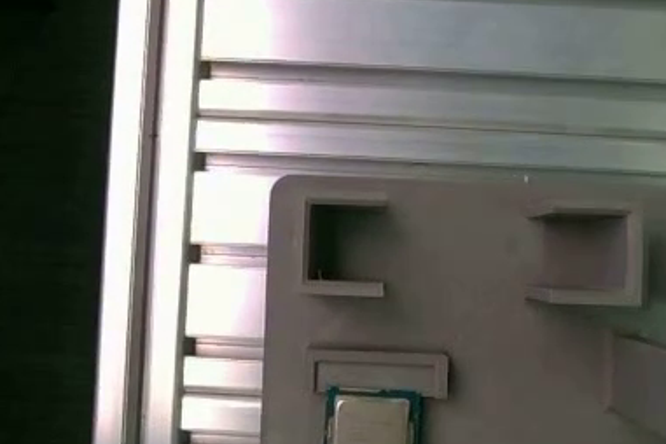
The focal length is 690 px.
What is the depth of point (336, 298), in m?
0.289
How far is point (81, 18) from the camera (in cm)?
116.3
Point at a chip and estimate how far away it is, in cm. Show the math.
Pixel: (371, 437)
Edges: (326, 432), (419, 437)
Span in the image = √((419 − 326)² + (437 − 432)²) = 93 px
Actual span ≈ 3.7 cm
Distance = focal length × actual span ÷ span in the image = 690 × 3.7 ÷ 93 = 27.5 cm
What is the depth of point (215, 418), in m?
0.296
